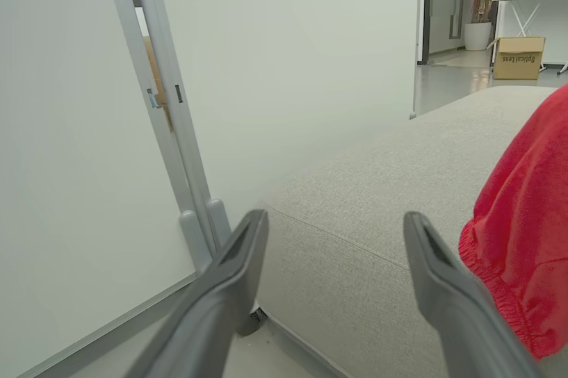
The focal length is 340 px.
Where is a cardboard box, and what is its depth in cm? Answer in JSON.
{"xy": [518, 58], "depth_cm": 307.2}
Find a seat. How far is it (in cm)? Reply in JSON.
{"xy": [382, 222], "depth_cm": 45.1}
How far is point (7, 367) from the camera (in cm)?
56.8
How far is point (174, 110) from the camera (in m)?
0.682
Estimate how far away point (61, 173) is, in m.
0.565
